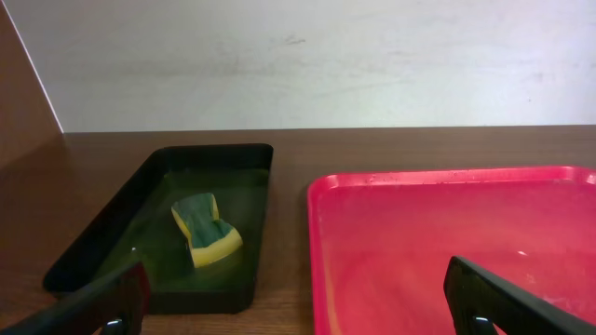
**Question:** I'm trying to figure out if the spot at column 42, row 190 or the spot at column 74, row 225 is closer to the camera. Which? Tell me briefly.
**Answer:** Should be the spot at column 74, row 225.

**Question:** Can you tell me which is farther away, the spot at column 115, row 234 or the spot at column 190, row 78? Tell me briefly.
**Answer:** The spot at column 190, row 78, it's more distant.

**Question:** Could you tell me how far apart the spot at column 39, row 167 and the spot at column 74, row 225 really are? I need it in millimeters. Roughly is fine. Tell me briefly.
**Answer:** 235 millimeters

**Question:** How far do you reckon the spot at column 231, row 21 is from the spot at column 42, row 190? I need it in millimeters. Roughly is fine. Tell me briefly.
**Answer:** 410 millimeters or so.

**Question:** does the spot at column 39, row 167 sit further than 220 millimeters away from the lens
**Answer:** Yes.

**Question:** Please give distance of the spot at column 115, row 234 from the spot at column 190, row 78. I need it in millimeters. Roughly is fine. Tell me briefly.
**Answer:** Looks like 343 millimeters.

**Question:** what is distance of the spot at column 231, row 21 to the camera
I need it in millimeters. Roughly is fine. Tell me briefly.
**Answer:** 534 millimeters or so.

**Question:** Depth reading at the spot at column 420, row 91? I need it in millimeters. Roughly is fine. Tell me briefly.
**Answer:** Its depth is about 582 millimeters.

